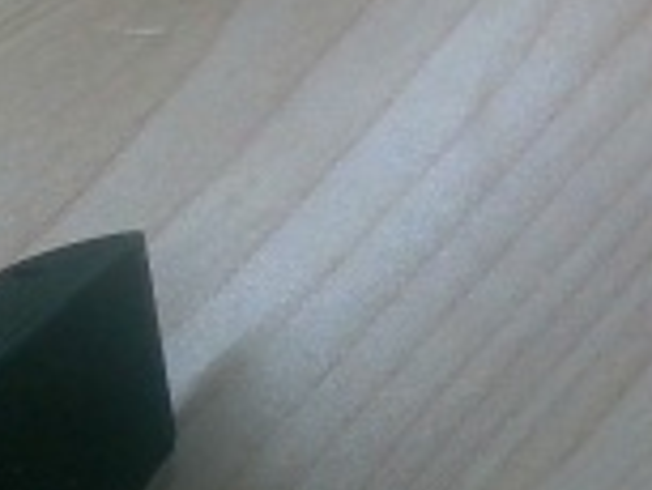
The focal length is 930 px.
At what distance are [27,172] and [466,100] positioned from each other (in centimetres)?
6.8

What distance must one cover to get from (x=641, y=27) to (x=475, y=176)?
3.7 centimetres

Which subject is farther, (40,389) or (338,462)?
(338,462)

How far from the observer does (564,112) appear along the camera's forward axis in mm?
139

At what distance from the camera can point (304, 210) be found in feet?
0.47

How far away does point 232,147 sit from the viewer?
14.8 cm

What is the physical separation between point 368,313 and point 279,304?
0.043ft

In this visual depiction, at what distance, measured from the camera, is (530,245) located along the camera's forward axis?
0.13m

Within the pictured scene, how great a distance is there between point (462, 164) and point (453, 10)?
28mm

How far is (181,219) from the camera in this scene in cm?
14.6

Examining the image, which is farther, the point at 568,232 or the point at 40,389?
the point at 568,232

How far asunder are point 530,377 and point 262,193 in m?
0.05

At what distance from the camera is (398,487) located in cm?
12.7

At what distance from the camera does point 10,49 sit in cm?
16.4

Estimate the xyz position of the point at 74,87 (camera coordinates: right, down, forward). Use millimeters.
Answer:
(-38, -25, 158)

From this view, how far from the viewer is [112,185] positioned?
0.15 meters

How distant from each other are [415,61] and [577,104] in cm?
2.7

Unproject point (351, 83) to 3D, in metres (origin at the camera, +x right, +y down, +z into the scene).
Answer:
(0.004, -0.025, 0.148)

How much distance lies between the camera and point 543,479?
0.12 meters

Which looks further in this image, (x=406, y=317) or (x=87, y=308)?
(x=406, y=317)

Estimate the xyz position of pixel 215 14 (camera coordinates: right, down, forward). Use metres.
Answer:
(-0.017, -0.037, 0.158)
